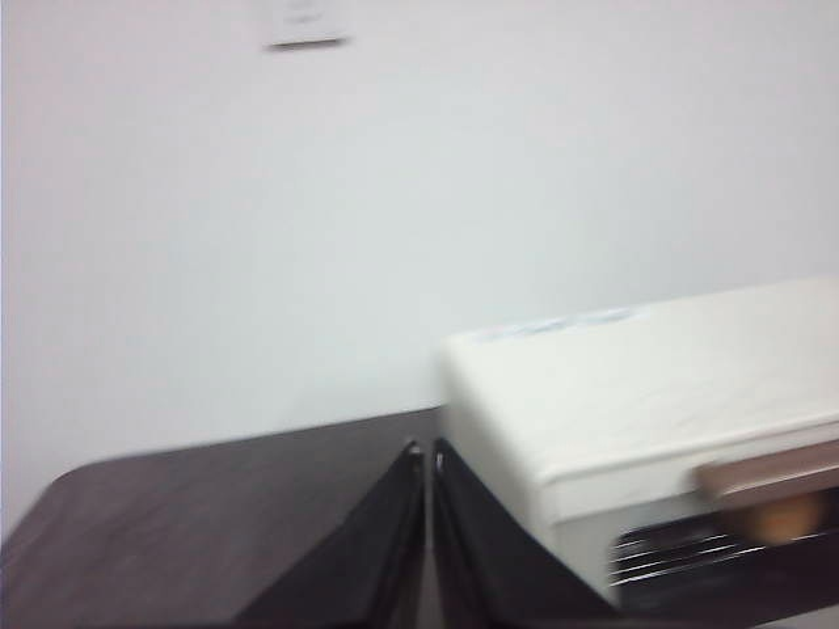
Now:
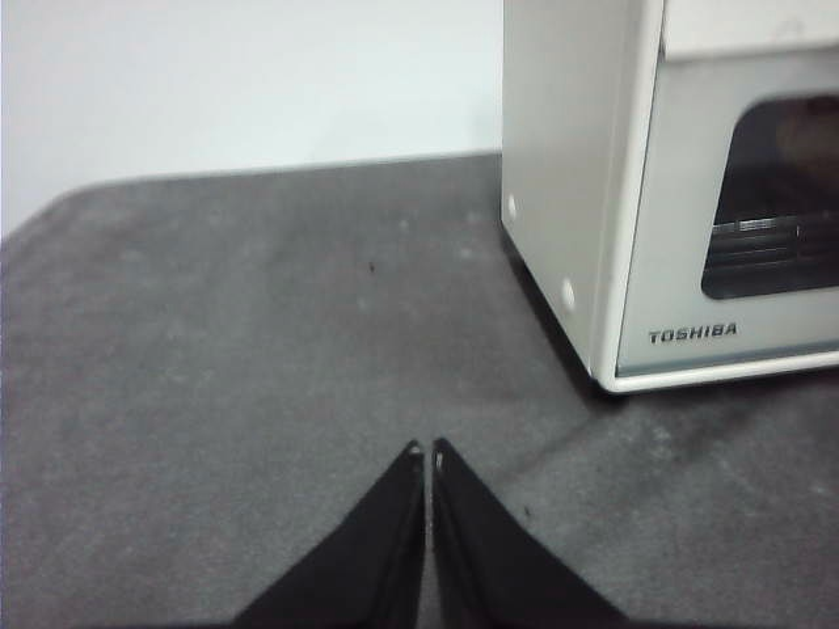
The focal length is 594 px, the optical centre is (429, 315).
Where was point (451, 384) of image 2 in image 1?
out of view
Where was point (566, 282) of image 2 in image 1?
hidden
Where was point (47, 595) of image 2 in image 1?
out of view
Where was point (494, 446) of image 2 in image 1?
out of view
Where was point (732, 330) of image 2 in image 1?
out of view
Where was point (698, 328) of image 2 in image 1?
out of view
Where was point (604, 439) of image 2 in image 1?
out of view
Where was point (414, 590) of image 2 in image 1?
on the gripper
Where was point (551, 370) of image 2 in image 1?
out of view
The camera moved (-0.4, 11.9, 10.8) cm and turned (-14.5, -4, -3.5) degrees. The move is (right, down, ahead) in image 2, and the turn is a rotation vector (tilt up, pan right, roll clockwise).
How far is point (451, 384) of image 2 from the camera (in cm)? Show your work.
In image 1: out of view, so can't triangulate
Depth ≈ 33.7 cm
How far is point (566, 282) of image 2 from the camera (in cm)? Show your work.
In image 1: hidden, so can't triangulate
Depth ≈ 30.3 cm
